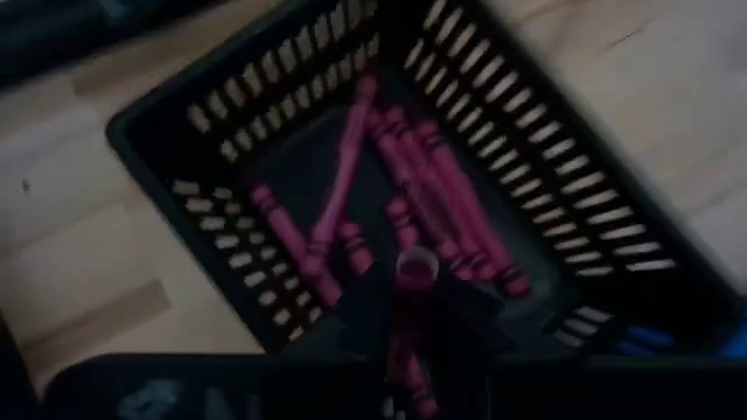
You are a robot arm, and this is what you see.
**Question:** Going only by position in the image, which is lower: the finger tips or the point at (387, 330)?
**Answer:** In the image, the point at (387, 330) appears lower than the finger tips.

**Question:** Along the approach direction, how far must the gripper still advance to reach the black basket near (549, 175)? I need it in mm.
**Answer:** 33 mm from the fingertips.

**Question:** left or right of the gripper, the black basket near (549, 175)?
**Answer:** I'd say right.

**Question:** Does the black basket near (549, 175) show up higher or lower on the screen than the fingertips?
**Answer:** In the frame, the black basket near (549, 175) appears higher than the fingertips.

